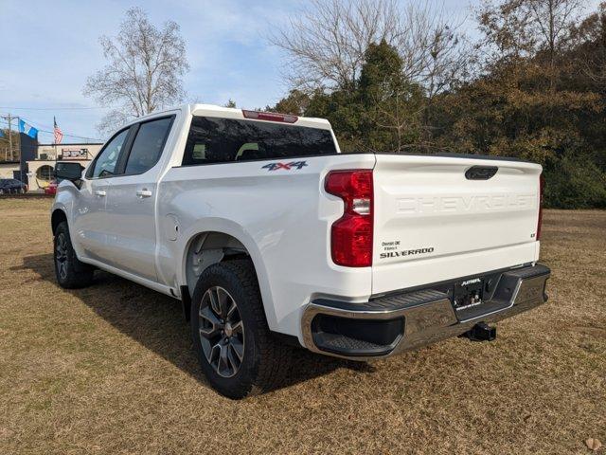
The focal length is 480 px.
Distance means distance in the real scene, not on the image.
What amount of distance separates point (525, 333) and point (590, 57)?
2326cm

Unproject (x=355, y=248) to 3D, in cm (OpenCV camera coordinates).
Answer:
(25, 10, 229)

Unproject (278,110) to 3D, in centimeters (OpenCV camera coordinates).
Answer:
(-150, -724, 2986)

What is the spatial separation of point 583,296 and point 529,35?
70.2 ft

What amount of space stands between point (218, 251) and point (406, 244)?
1519 millimetres

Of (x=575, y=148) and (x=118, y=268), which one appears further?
(x=575, y=148)

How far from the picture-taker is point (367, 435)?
2617mm

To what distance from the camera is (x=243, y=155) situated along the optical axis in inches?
163

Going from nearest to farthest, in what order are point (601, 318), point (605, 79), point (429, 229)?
1. point (429, 229)
2. point (601, 318)
3. point (605, 79)

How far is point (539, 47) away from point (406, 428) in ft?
82.2

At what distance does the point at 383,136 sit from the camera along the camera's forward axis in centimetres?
2148

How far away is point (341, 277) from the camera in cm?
231

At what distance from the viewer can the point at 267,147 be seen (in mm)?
4238

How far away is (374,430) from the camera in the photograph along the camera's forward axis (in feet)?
8.73

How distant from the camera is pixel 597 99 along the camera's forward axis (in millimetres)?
20656

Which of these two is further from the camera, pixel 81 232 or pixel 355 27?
pixel 355 27

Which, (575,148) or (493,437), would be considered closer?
(493,437)

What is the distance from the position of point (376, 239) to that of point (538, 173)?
5.65 feet

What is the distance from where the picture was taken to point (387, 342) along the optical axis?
232 centimetres

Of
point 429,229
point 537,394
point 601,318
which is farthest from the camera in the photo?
point 601,318

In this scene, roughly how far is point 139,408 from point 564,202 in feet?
68.6

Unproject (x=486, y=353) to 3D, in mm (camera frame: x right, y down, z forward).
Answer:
(1405, 962, 3697)

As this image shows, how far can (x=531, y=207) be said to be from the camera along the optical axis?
331 centimetres
